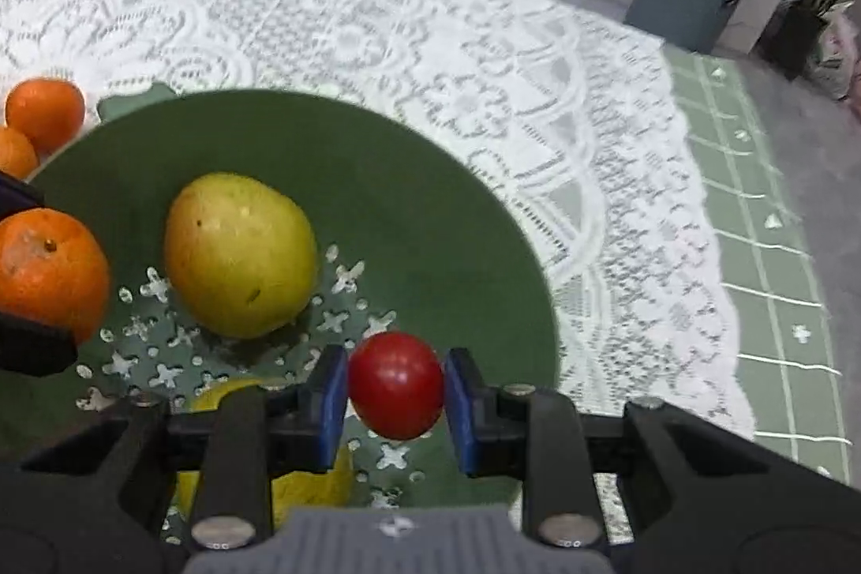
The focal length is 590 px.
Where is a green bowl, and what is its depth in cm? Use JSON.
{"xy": [422, 254], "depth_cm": 25.1}
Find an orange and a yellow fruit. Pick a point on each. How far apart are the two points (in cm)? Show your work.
Orange: pixel (41, 268), depth ≈ 13.9 cm
Yellow fruit: pixel (242, 257), depth ≈ 21.7 cm
Difference across the image ≈ 3.8 cm
Depth difference = 21.7 − 13.9 = 7.8 cm
Total distance = √(difference across the image² + depth difference²) = √(3.8² + 7.8²) = 8.7 cm
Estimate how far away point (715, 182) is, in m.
0.399
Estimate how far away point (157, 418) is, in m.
0.091
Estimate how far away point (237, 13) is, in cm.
41.4
